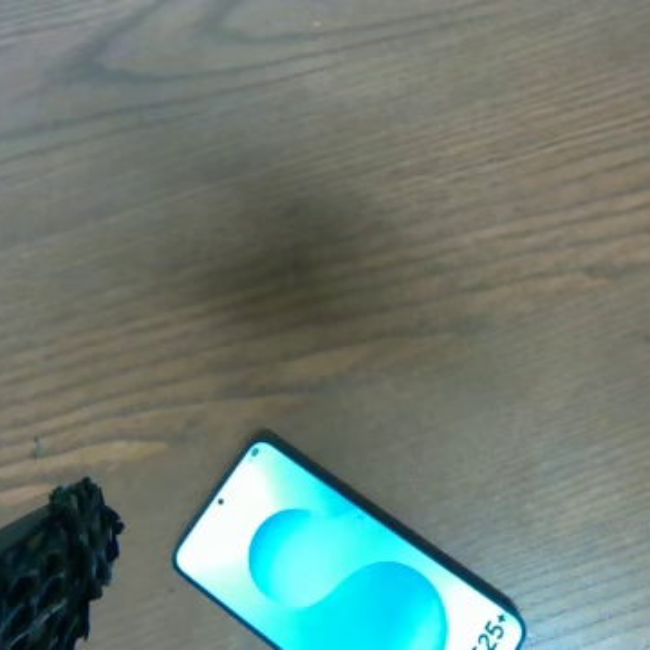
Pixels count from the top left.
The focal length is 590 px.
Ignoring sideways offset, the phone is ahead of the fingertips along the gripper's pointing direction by 12 centimetres.
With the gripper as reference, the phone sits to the left.
